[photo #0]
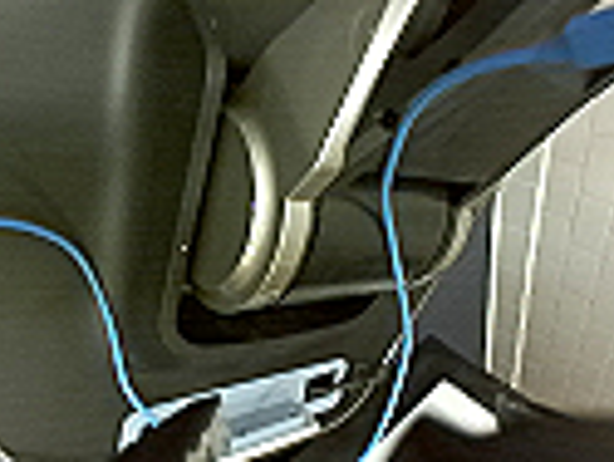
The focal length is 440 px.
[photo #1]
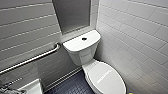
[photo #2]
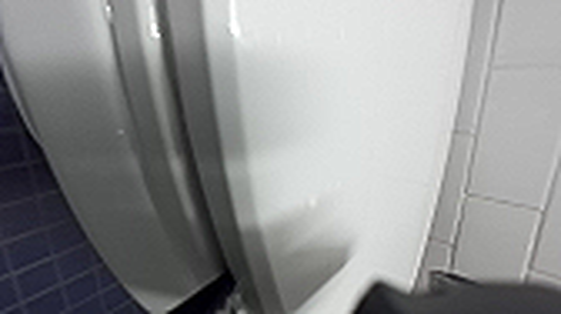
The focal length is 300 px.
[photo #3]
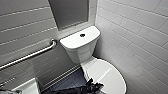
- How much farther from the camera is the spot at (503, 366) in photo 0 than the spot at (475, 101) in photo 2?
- 124.1 cm.
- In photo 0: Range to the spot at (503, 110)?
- ~23.8 cm.
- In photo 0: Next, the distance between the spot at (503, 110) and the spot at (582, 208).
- ~98.7 cm.
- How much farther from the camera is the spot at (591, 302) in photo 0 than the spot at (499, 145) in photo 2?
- 83.4 cm.
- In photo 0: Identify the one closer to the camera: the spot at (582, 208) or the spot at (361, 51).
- The spot at (361, 51).
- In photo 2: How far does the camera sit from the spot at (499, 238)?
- ~37.7 cm.
